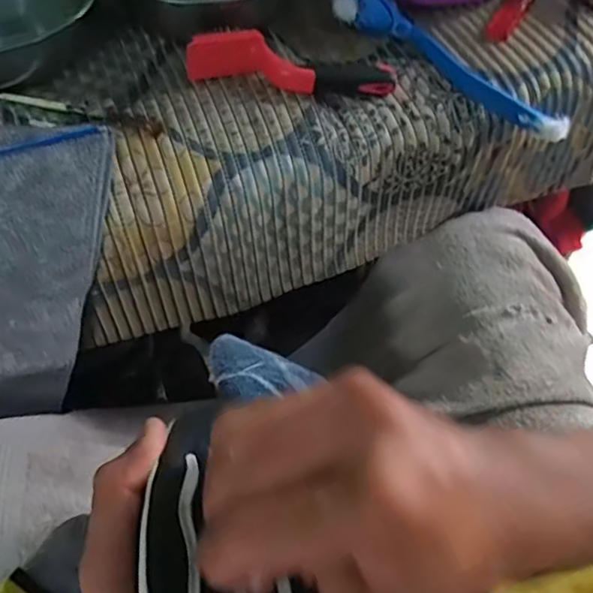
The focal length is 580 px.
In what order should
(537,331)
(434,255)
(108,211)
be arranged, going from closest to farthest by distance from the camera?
1. (108,211)
2. (537,331)
3. (434,255)

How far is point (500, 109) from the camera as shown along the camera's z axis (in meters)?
0.52

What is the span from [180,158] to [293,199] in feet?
0.33

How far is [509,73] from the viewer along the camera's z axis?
0.53 meters

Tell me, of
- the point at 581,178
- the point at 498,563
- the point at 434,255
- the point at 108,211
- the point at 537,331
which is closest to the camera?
the point at 498,563

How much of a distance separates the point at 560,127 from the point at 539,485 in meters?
0.36

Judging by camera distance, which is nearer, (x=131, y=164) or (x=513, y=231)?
(x=131, y=164)

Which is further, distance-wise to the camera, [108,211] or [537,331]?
[537,331]

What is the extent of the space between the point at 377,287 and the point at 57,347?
34.5 cm

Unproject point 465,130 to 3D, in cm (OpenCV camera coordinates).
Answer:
(15.1, -14.7, 51.8)

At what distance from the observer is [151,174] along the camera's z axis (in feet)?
1.53

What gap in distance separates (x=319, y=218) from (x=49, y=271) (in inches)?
9.03

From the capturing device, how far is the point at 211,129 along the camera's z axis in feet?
1.59

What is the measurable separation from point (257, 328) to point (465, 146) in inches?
16.61

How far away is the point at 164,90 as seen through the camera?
0.51 metres

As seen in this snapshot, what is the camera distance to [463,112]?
512 millimetres

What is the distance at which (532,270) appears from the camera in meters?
0.54

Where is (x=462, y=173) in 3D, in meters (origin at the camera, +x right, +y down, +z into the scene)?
(0.157, -0.116, 0.552)

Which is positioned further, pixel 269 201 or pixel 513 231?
pixel 513 231

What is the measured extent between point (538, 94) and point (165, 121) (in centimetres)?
33.3

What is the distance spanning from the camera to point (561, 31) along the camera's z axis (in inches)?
21.85

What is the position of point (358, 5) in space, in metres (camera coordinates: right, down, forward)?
(0.059, -0.276, 0.551)

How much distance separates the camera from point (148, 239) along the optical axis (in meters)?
0.47
